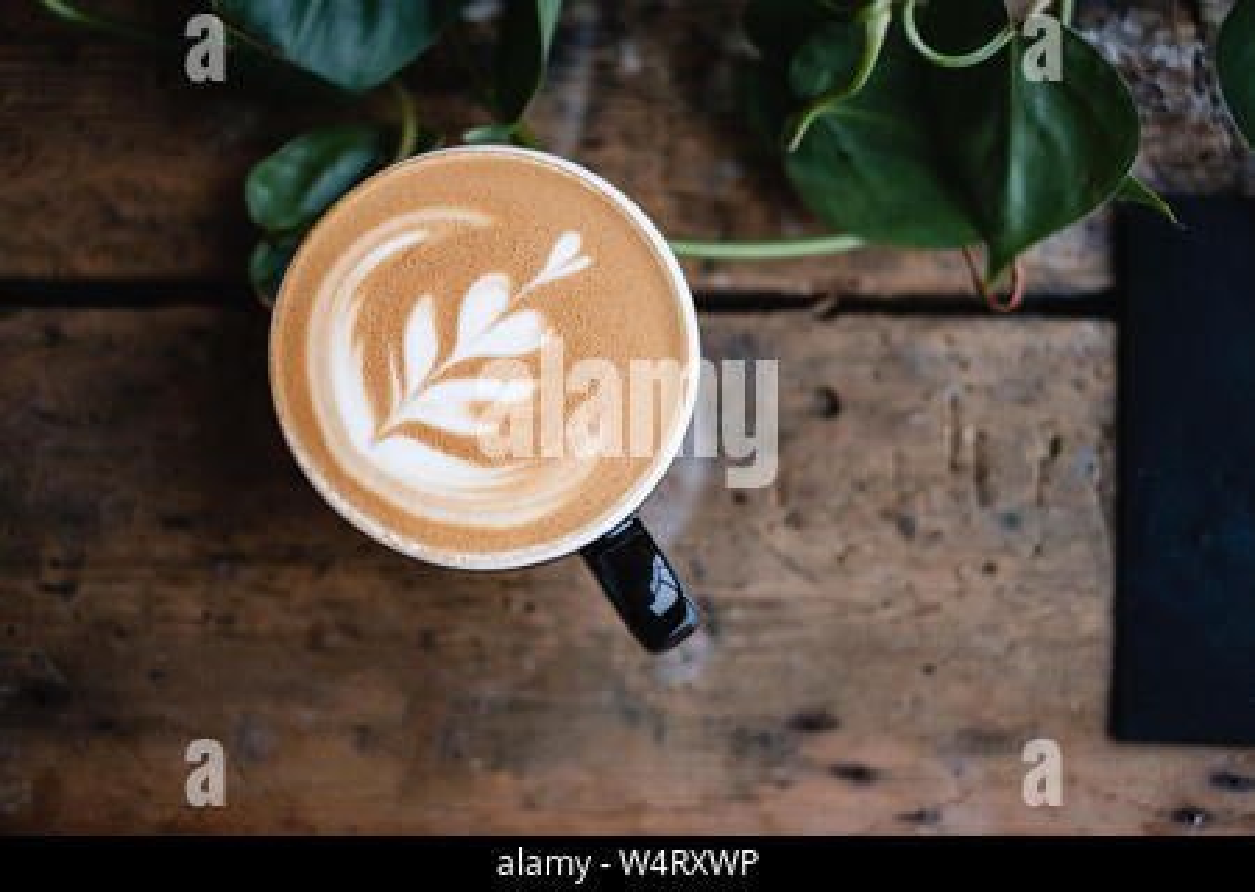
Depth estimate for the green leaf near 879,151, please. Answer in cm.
35.3cm from the camera.
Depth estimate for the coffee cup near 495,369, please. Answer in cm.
32.7cm from the camera.
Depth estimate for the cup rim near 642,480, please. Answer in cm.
32.6cm from the camera.
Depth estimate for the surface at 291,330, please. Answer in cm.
33.2cm from the camera.
